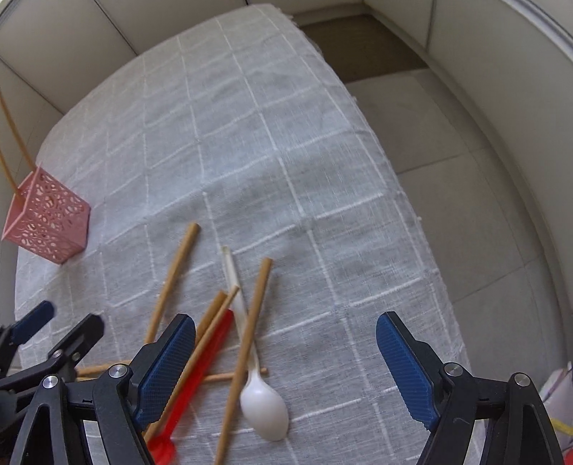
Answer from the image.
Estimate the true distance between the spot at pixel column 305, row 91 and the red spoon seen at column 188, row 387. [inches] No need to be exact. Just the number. 11
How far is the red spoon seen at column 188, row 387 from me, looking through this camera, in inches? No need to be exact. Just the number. 7
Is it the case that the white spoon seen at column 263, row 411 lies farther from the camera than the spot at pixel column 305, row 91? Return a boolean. False
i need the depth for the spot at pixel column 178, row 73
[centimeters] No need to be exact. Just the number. 30
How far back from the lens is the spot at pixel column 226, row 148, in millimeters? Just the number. 239
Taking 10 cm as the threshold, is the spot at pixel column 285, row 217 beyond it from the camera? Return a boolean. True
